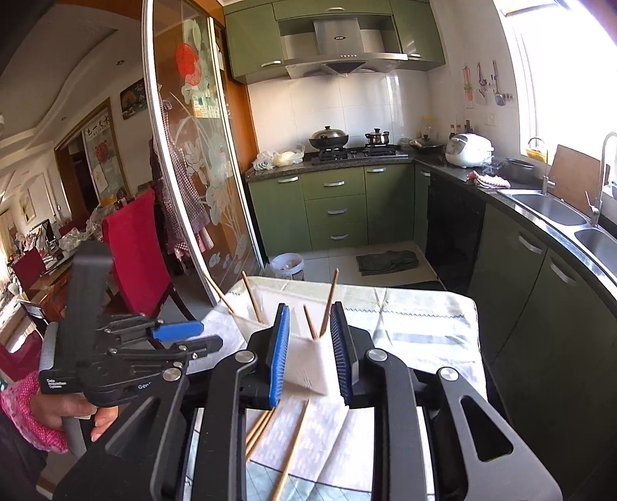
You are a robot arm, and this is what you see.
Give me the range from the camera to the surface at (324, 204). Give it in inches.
70.5 inches
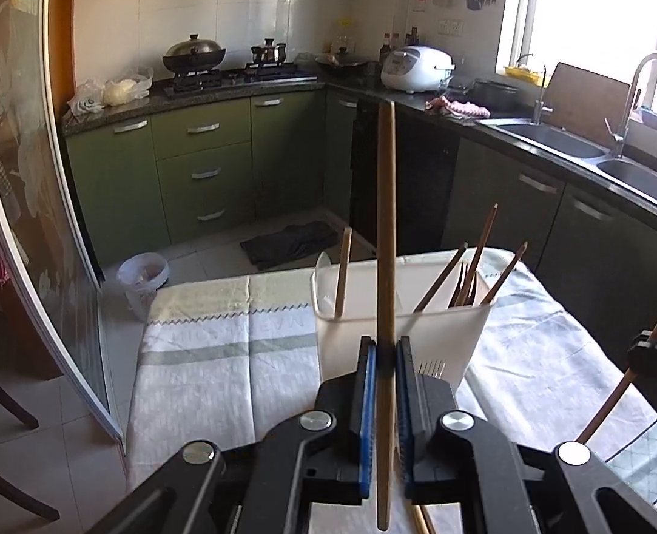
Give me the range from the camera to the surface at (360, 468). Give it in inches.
2.8 inches
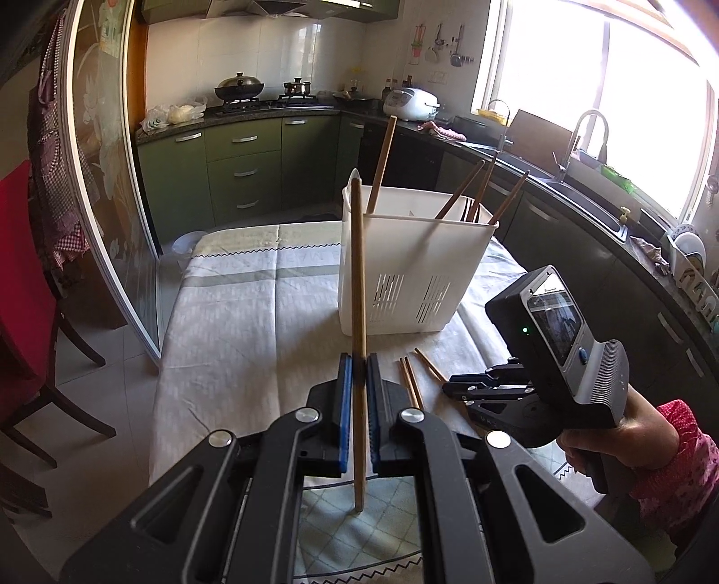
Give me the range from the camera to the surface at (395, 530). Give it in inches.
6.7 inches
